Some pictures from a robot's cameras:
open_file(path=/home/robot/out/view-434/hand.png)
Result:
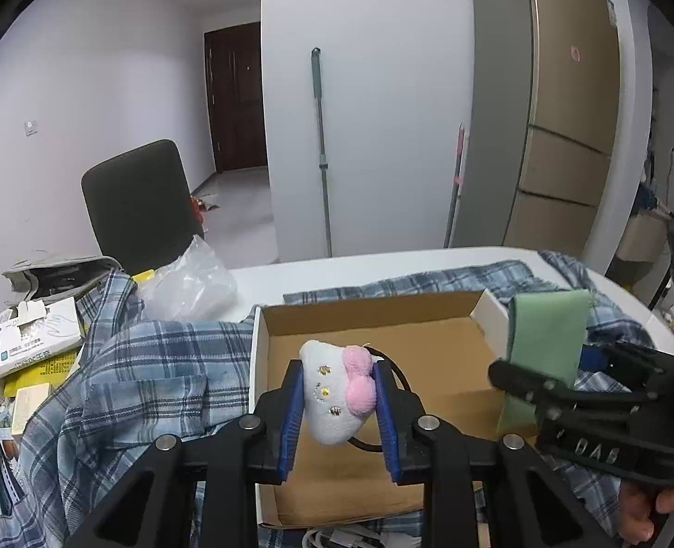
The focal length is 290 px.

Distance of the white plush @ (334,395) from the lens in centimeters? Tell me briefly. Somewhere near 10.3cm.
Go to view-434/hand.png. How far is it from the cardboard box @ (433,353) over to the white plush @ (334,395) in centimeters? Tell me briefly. Approximately 18.5cm.
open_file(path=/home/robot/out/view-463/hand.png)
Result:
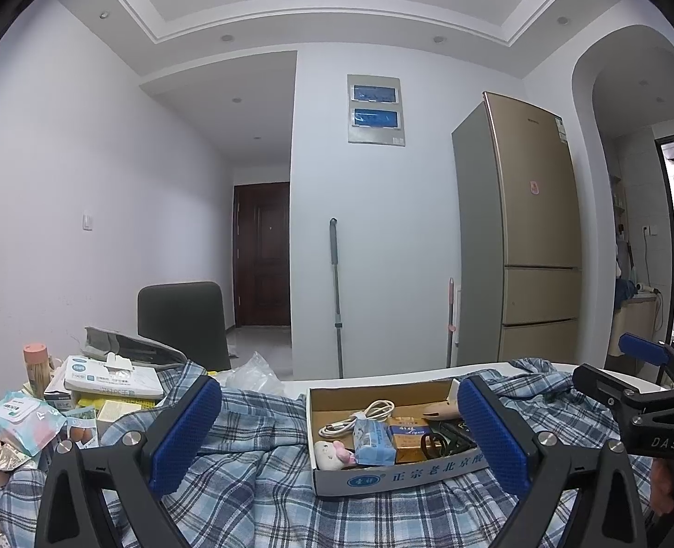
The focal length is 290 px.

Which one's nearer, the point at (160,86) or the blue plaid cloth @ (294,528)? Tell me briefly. The blue plaid cloth @ (294,528) is closest.
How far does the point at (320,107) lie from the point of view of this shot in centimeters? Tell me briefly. The camera is 147.8cm from the point at (320,107).
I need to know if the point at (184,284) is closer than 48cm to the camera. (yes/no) No
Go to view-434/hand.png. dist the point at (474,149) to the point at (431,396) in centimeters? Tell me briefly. It's about 127.8cm.
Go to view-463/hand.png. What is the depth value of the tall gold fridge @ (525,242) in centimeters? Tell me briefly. Its depth is about 101.4cm.
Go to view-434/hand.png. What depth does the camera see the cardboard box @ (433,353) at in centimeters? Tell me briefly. Approximately 25.9cm.
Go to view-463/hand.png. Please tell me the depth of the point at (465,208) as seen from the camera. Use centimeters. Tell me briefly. Its depth is about 140.8cm.
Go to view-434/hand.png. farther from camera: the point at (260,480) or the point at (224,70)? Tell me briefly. The point at (224,70) lies farther out.
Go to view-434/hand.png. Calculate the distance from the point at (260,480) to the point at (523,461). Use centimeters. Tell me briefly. 7.0cm
